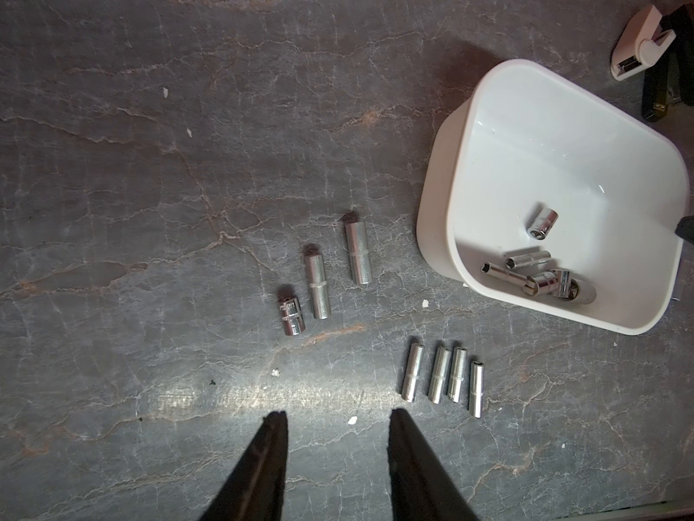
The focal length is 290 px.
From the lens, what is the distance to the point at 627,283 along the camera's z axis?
0.286 meters

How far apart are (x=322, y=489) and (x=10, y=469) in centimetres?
21.6

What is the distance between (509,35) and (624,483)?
498mm

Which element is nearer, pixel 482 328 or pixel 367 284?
pixel 367 284

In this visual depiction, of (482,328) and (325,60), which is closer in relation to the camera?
(325,60)

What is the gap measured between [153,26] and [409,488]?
0.932ft

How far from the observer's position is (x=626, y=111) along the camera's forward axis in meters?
0.341

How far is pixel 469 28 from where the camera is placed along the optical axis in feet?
0.902

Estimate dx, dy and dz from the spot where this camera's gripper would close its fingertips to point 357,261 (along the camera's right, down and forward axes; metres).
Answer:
(0.011, -0.049, 0.143)

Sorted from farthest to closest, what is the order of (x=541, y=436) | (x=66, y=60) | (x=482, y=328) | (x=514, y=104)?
1. (x=541, y=436)
2. (x=482, y=328)
3. (x=514, y=104)
4. (x=66, y=60)

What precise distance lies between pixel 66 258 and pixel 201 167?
0.342 ft

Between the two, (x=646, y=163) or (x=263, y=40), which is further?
(x=646, y=163)

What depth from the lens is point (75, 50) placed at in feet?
0.607

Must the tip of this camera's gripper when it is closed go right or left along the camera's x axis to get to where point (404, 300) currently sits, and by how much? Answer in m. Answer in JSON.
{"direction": "right", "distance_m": 0.054}

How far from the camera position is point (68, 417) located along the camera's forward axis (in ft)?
0.627

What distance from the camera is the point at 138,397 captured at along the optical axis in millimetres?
204

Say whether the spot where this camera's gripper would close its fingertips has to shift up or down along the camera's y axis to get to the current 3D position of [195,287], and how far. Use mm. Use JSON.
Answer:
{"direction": "up", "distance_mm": 31}

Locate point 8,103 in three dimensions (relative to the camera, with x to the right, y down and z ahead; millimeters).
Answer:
(-214, -92, 175)

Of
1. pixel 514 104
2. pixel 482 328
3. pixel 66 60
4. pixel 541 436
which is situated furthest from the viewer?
pixel 541 436

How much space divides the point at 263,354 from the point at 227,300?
49 mm

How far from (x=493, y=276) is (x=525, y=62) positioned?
0.536 ft

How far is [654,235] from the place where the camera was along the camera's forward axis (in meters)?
0.276

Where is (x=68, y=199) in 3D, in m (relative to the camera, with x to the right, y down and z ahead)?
(-0.186, -0.038, 0.187)

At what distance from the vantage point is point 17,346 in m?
0.181

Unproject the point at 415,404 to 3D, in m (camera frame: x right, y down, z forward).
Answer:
(0.063, 0.125, 0.273)

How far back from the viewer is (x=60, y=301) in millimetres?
188

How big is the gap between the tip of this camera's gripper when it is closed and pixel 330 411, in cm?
16.8
